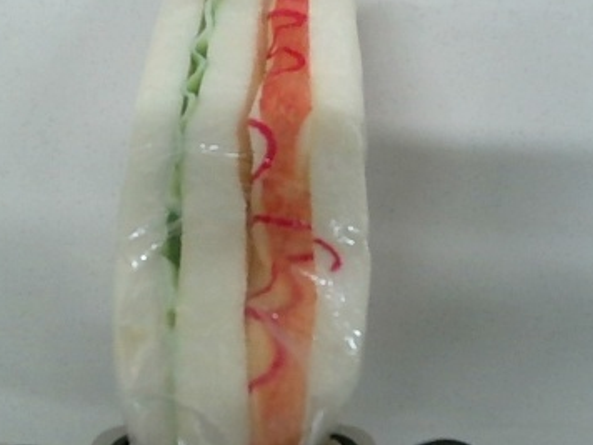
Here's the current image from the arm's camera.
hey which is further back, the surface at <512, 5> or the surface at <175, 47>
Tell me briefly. the surface at <512, 5>
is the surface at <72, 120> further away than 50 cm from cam no
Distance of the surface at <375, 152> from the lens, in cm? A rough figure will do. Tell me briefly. It's about 23 cm away.
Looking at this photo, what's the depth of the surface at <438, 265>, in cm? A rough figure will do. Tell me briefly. Roughly 24 cm from the viewpoint.
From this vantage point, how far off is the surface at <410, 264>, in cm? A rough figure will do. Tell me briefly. Approximately 24 cm.
